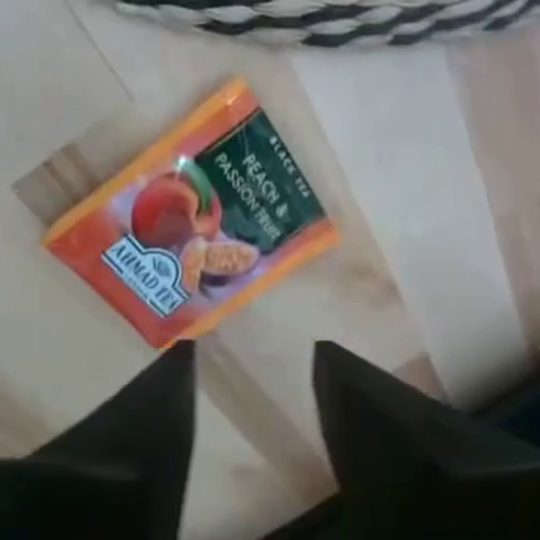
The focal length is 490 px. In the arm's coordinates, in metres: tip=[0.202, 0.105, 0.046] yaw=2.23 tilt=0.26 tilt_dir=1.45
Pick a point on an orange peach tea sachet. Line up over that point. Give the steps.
Orange peach tea sachet: pixel (194, 215)
Going straight down, the gripper lands at: (207, 236)
Error right in the picture ≈ -0.004 m
Error up in the picture ≈ 0.008 m
Picture right, in the arm's axes = (cos(yaw), sin(yaw)) = (cos(2.23), sin(2.23)) = (-0.612, 0.790)
Picture up, in the arm's axes = (-sin(yaw), cos(yaw)) = (-0.790, -0.612)
Move = error right × picture right + error up × picture up = -0.004 × (-0.612, 0.790) + 0.008 × (-0.790, -0.612) = (-0.004, -0.008) m
Goal = tip + move = (0.202, 0.105) + (-0.004, -0.008) = (0.198, 0.097) m
Distance to move = √((-0.004)² + (-0.008)²) = 0.009 m
Lined up before moving (within 0.02 m)? 0.009 < 0.02, so yes
